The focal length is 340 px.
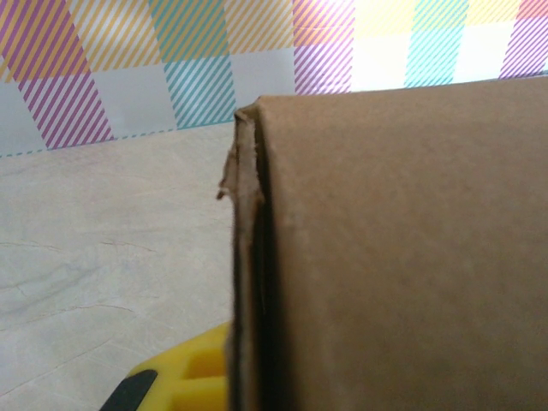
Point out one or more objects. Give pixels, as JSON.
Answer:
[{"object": "upright cardboard wall", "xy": [394, 257]}]

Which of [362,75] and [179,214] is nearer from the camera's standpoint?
[179,214]

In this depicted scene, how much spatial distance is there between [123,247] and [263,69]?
0.313 meters

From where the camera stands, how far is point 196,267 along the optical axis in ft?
0.797

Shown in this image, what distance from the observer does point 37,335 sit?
20.5 centimetres

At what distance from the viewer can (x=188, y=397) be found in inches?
2.29

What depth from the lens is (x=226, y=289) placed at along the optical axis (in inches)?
8.85

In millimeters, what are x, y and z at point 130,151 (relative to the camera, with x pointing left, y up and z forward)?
(168, 67, 406)

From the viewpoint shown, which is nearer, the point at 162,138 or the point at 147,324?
the point at 147,324

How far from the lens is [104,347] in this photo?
7.69 inches

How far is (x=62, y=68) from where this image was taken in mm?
404

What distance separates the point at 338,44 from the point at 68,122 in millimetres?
379

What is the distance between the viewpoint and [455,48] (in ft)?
1.665

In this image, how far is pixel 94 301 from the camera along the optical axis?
223 millimetres

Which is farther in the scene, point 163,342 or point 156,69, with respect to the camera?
point 156,69

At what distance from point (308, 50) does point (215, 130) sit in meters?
0.171

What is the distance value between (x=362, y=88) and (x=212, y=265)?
390 mm

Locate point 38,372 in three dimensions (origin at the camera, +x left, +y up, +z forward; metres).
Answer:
(0.129, -0.093, 0.185)
